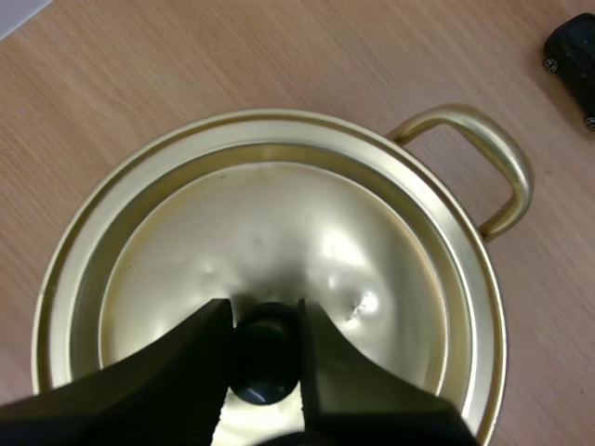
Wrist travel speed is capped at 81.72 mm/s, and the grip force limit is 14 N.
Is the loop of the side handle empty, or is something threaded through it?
Empty
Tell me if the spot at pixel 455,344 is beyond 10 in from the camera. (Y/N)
N
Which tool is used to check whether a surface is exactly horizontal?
A spirit level
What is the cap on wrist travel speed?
81.72 mm/s
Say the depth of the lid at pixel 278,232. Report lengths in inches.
5.5 in
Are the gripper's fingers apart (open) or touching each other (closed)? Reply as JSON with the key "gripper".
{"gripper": "open"}
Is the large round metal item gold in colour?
Yes, the large round metal item is gold-coloured.
